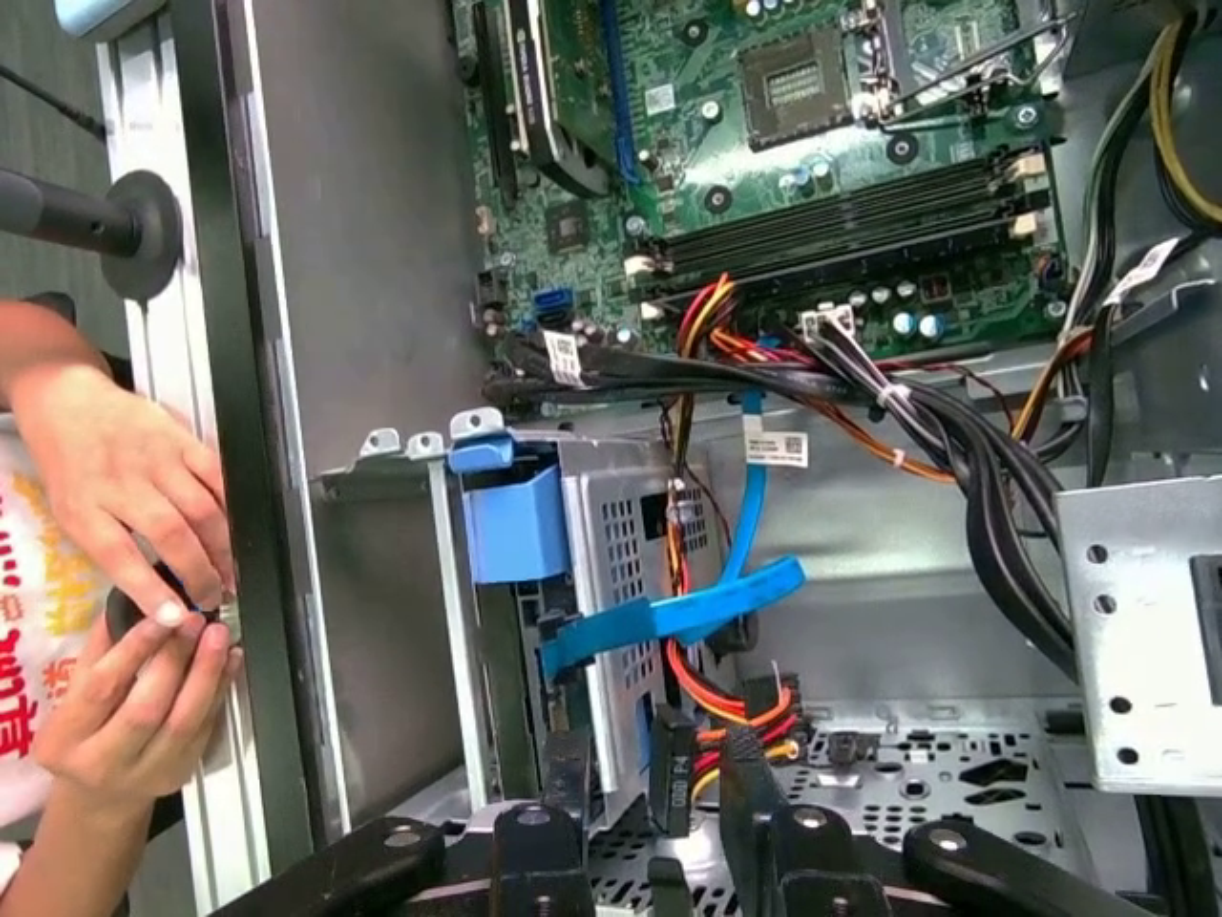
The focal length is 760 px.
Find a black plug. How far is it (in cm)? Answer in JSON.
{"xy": [671, 765], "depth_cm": 15.9}
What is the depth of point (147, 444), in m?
0.45
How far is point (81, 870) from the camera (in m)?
0.46
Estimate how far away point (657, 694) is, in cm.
25.0
